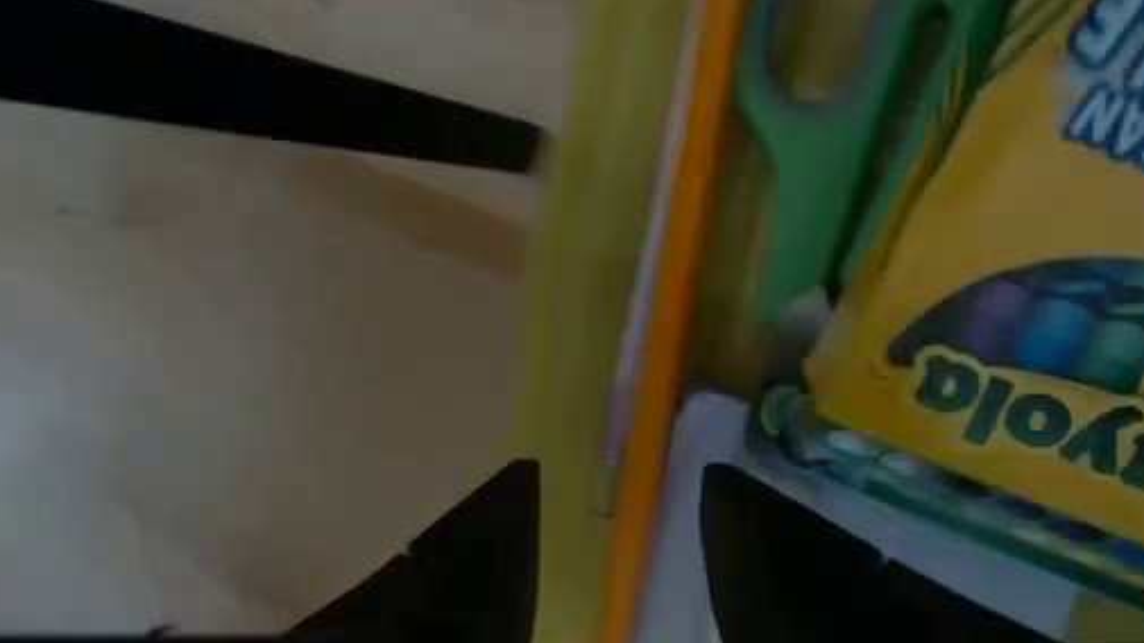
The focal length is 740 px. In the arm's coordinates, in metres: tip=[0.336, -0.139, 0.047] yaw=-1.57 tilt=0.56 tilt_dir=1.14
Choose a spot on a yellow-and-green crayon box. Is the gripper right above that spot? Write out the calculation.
Yellow-and-green crayon box: at (1106, 299)
Where the gripper would land: (734, 440)
Gap right in the picture ≈ 0.058 m
Gap up in the picture ≈ 0.030 m
Picture right, in the arm's axes = (cos(yaw), sin(yaw)) = (cos(-1.57), sin(-1.57)) = (0.001, -1.000)
Picture up, in the arm's axes = (-sin(yaw), cos(yaw)) = (1.000, 0.001)
Move = gap right * picture right + gap up * picture up = 0.058 * (0.001, -1.000) + 0.030 * (1.000, 0.001) = (0.030, -0.058) m
Target = tip + move = (0.336, -0.139) + (0.030, -0.058) = (0.366, -0.197) m
Length of the move = sqrt(0.030^2 + (-0.058)^2) = 0.065 m
Lined up (within 0.02 m)? 0.065 >= 0.02, so no
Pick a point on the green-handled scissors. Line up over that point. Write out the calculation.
Green-handled scissors: at (832, 143)
Where the gripper would land: (734, 440)
Gap right in the picture ≈ 0.019 m
Gap up in the picture ≈ 0.056 m
Picture right, in the arm's axes = (cos(yaw), sin(yaw)) = (cos(-1.57), sin(-1.57)) = (0.001, -1.000)
Picture up, in the arm's axes = (-sin(yaw), cos(yaw)) = (1.000, 0.001)
Move = gap right * picture right + gap up * picture up = 0.019 * (0.001, -1.000) + 0.056 * (1.000, 0.001) = (0.056, -0.019) m
Target = tip + move = (0.336, -0.139) + (0.056, -0.019) = (0.392, -0.158) m
Length of the move = sqrt(0.056^2 + (-0.019)^2) = 0.059 m
Lined up before the move (within 0.02 m)? 0.059 >= 0.02, so no
